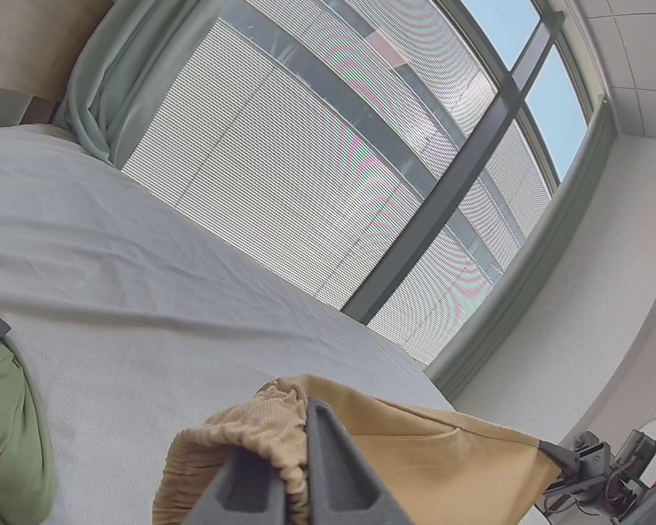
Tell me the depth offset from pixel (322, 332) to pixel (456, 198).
Around 52 centimetres, I think.

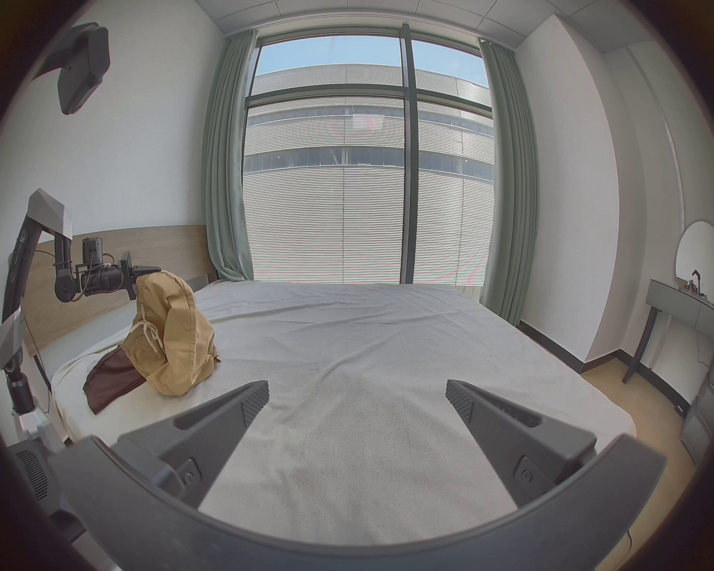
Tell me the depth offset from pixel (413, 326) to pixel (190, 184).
Around 31 centimetres, I think.

